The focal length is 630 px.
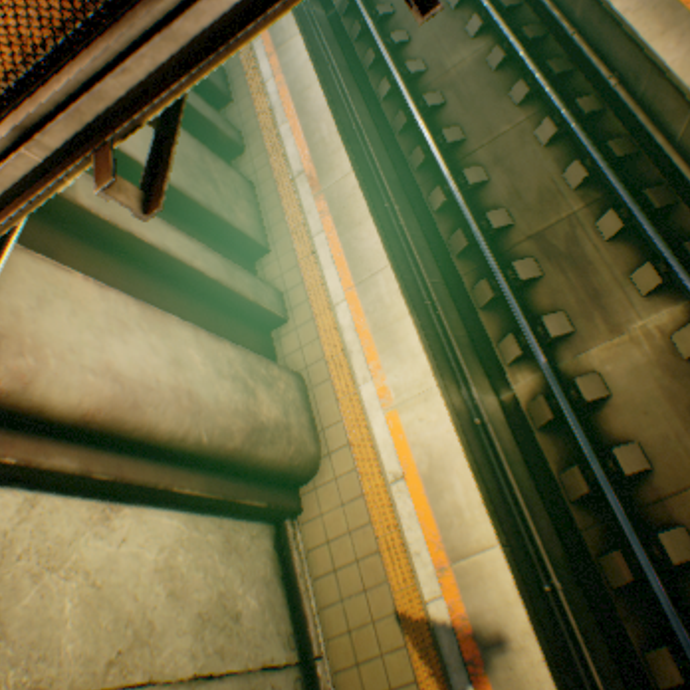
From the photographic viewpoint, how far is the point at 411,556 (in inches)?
309

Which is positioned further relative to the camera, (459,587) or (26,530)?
(459,587)

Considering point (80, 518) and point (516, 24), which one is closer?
point (80, 518)

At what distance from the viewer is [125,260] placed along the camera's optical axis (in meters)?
7.66

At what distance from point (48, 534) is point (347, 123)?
854 cm

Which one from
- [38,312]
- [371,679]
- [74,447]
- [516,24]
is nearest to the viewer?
[38,312]

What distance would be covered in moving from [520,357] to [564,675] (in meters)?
3.80

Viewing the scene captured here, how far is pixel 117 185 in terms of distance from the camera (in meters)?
3.42

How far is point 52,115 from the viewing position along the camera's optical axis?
3.11m

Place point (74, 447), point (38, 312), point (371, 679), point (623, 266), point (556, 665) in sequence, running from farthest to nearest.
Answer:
point (623, 266) > point (371, 679) > point (556, 665) > point (74, 447) > point (38, 312)

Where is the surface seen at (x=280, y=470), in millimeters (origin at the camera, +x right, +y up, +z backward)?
(-819, -1536, -8308)

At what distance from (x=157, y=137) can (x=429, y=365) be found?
5209 mm

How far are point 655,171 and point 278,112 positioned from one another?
666 cm

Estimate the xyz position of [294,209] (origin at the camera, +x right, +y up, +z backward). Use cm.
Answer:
(-86, 236, -1059)

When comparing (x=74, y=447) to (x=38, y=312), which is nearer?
(x=38, y=312)

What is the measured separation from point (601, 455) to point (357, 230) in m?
4.63

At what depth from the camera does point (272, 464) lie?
8.12 meters

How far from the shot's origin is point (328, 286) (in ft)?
31.9

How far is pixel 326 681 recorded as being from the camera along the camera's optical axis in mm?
7922

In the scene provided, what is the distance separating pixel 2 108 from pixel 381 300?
6590 millimetres

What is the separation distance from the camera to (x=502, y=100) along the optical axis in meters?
10.5

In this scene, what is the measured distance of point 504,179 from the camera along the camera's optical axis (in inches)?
396

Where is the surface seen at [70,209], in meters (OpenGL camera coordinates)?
(-3.00, 1.51, -6.80)
